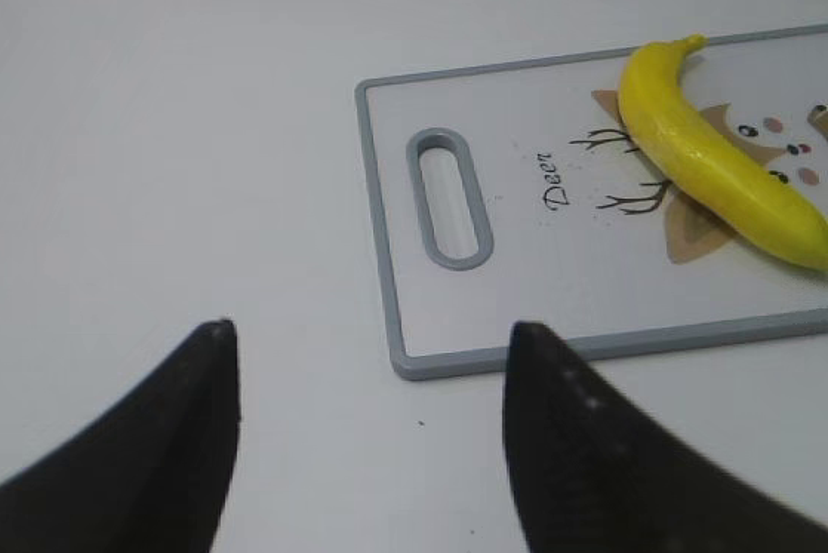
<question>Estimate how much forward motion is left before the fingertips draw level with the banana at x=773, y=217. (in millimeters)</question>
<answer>250 millimeters</answer>
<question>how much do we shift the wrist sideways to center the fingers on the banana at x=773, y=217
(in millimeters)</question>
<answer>211 millimeters to the right</answer>
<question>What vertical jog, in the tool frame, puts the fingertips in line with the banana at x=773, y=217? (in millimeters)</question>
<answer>77 millimeters down</answer>
